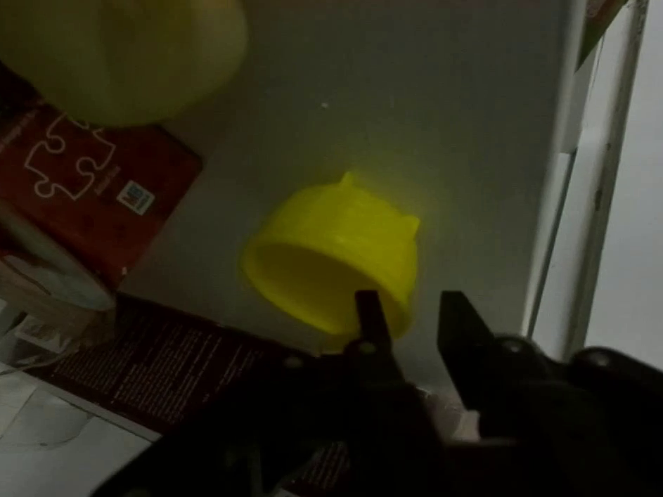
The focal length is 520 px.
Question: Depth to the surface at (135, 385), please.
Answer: about 33.6 cm

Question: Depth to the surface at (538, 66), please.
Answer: about 10.9 cm

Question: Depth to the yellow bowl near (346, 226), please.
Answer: about 14.9 cm

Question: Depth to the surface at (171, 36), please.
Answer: about 8.5 cm

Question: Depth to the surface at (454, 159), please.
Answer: about 13.9 cm

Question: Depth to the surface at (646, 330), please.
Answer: about 33.6 cm

